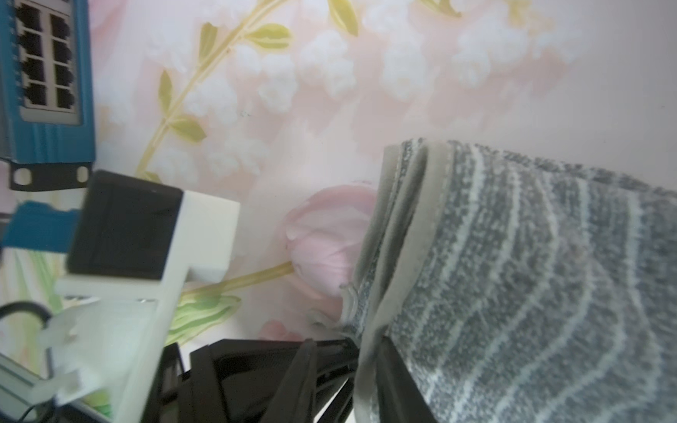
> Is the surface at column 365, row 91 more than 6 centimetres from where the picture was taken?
yes
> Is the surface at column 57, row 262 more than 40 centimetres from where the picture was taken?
no
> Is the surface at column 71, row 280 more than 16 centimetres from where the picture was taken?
no
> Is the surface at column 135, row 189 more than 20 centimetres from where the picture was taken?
no
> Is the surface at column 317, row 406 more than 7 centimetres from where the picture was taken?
yes
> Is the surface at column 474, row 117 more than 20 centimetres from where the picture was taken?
no
